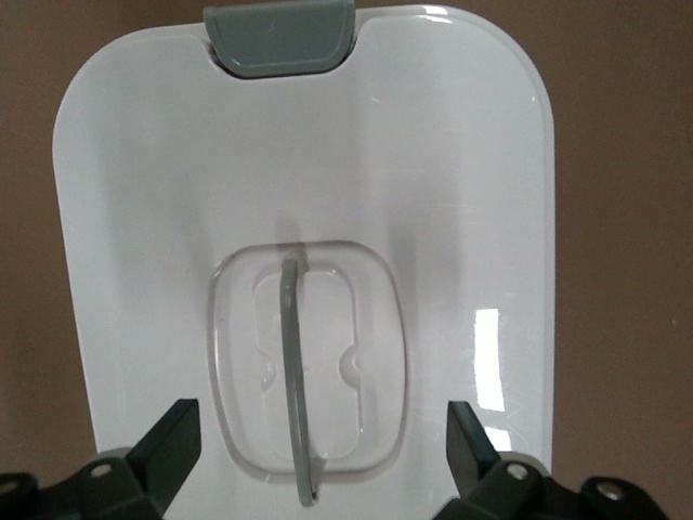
Give me the side offset to the handle, measured from the fingertips.
0.015 m left
The grey clip near <299, 37> sits on which side of the fingers, left or right?
[a] right
[b] left
b
Is the handle still farther away than 0.058 m along the line the tool tip is pointing?
[a] No
[b] Yes
a
